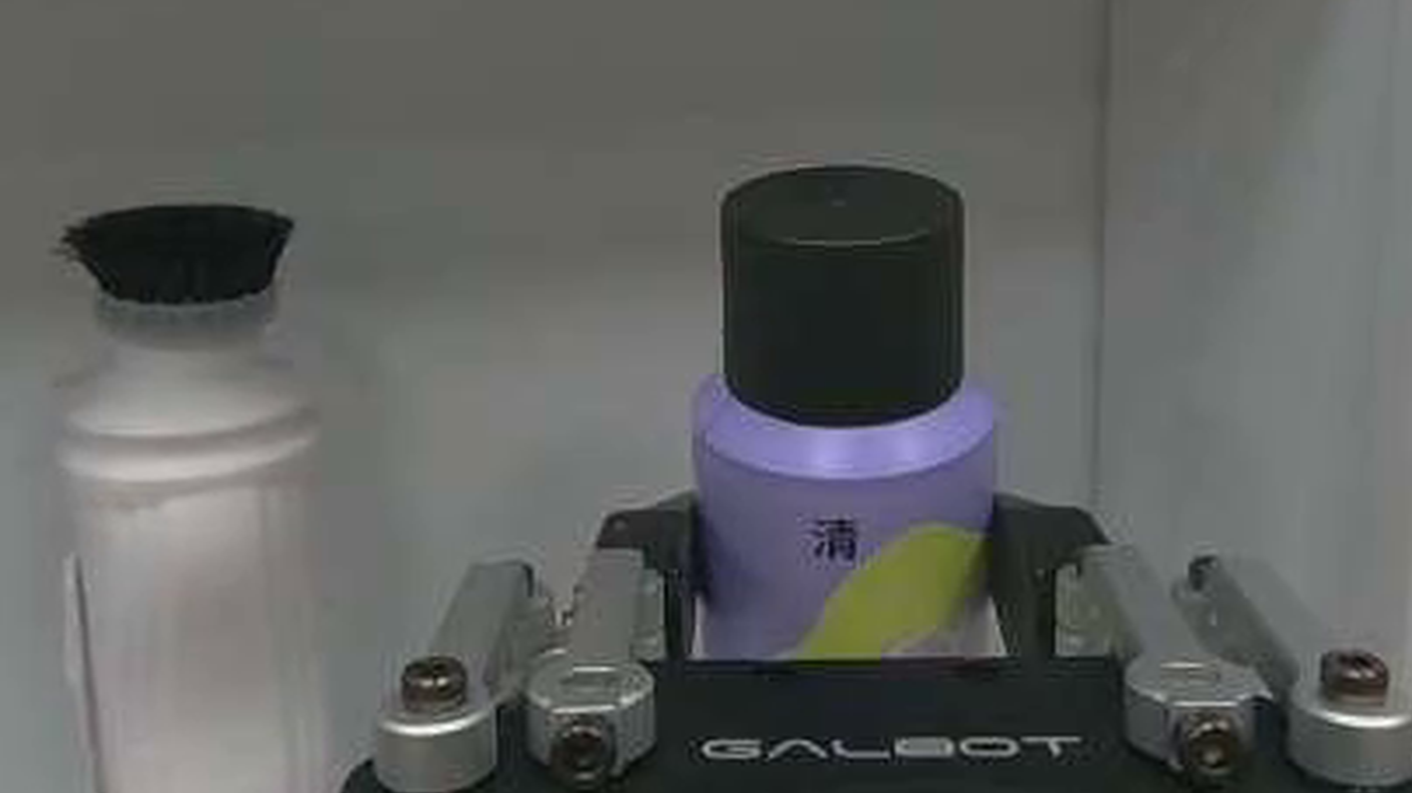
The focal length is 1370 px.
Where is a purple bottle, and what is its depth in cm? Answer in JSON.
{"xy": [837, 455], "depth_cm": 18.8}
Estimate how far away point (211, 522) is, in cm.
20.0
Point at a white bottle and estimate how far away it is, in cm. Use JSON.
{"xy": [197, 592], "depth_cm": 20.1}
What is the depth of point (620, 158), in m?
0.267
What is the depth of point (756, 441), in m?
0.193
